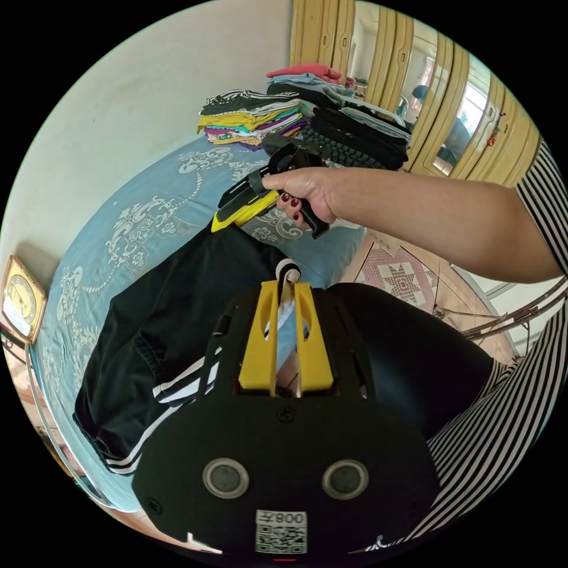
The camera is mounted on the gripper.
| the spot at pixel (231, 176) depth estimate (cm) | 53.2 |
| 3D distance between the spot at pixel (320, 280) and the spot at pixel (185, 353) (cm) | 32.5 |
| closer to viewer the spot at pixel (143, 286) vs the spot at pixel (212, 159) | spot at pixel (143, 286) |
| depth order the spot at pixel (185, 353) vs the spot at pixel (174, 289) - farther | spot at pixel (174, 289) |
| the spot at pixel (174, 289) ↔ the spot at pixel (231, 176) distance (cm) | 48.3 |
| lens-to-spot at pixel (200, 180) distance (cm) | 53.1 |
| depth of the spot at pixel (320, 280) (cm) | 37.4 |
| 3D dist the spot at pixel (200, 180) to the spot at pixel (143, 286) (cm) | 47.8 |
